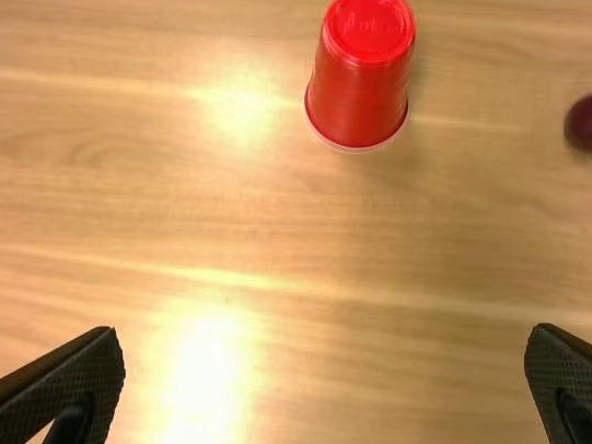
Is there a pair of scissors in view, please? No, there isn't.
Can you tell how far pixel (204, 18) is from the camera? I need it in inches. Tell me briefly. Pixel (204, 18) sits about 16.2 inches away.
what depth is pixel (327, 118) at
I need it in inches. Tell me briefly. It's roughly 13.9 inches from the lens.
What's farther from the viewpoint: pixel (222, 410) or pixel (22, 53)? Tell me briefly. The more distant is pixel (22, 53).
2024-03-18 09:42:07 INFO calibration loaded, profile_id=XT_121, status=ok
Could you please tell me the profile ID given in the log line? XT_121
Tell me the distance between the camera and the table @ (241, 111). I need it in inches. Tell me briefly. 15.4 inches, roughly.
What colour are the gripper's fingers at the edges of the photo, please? The gripper's fingers are black.
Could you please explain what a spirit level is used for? A spirit level is used to check whether a surface is perfectly horizontal or vertical.
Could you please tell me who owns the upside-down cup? I can't tell from the photo who owns the cup.
